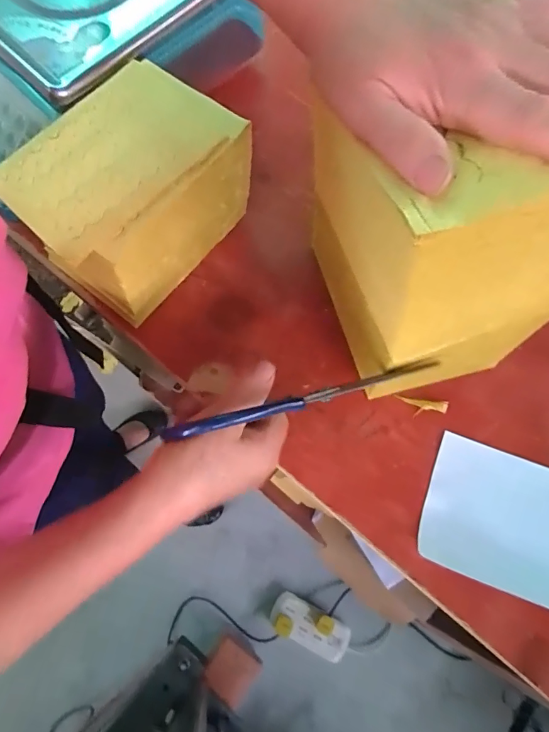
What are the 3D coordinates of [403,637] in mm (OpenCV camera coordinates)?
(350, 747, 1141)

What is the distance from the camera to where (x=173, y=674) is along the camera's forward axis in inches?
35.14

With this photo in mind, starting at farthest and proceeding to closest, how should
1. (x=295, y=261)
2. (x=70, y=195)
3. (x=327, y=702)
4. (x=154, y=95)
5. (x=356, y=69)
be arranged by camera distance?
(x=327, y=702) → (x=295, y=261) → (x=154, y=95) → (x=70, y=195) → (x=356, y=69)

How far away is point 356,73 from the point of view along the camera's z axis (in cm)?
22.1

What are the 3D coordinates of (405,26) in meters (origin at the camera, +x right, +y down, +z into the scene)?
(0.061, -0.160, 0.218)

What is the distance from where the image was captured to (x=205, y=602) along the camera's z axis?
107.9cm

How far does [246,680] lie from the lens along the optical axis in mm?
863

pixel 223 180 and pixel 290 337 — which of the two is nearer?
pixel 223 180

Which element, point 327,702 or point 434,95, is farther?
point 327,702

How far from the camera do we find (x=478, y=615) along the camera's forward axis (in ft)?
1.08

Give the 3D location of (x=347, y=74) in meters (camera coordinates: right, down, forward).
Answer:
(0.035, -0.145, 0.227)

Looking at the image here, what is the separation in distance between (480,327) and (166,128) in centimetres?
27.9

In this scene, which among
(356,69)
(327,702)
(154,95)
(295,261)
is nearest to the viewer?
(356,69)

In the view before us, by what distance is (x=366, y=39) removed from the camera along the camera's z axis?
8.60 inches

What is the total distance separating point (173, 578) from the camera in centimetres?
110.1

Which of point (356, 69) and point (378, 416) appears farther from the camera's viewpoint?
point (378, 416)

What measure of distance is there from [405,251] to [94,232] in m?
0.22

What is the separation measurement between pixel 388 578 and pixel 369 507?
357mm

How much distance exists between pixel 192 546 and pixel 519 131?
1.17 meters

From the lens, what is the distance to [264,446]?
28.3 centimetres

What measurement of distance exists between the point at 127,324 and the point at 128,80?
0.20 metres

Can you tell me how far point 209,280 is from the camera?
0.41m

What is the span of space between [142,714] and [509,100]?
3.667 ft
